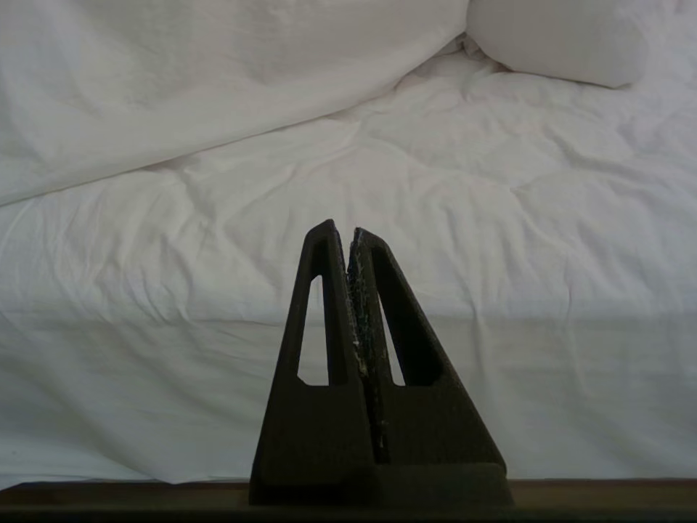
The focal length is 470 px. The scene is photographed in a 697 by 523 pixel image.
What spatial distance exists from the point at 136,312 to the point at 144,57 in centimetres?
26.4

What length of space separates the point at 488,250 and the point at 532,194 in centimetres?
8.6

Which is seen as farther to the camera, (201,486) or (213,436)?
(201,486)

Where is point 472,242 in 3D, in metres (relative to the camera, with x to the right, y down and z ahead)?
(0.100, -0.016, 0.398)

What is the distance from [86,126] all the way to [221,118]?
0.130 metres

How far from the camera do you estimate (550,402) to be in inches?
16.70

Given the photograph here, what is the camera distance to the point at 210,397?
416mm

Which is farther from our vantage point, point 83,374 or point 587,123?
point 587,123

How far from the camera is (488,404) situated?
421 mm

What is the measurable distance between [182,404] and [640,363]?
39.4 centimetres

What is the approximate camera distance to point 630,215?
16.45 inches

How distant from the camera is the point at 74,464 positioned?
464 mm

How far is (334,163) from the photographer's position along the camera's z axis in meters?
0.459

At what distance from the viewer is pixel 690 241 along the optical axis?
401 mm

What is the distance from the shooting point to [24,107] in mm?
407

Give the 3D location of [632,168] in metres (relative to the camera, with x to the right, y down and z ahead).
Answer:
(0.262, -0.086, 0.458)

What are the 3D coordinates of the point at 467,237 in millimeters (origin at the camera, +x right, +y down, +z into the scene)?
(97, -20, 400)

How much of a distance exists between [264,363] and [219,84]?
298mm

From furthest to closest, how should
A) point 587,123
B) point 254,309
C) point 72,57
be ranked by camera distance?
point 587,123
point 72,57
point 254,309

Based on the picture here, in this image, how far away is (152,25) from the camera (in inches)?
17.95

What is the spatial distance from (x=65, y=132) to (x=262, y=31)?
228 millimetres

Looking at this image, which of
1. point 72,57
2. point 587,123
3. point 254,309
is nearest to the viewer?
point 254,309
